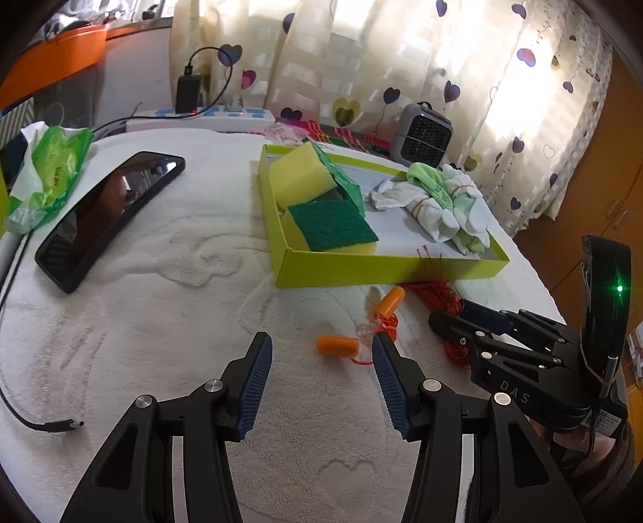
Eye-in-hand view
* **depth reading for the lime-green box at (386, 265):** 6.5 in.
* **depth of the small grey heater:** 15.4 in.
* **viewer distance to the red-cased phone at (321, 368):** No red-cased phone visible.
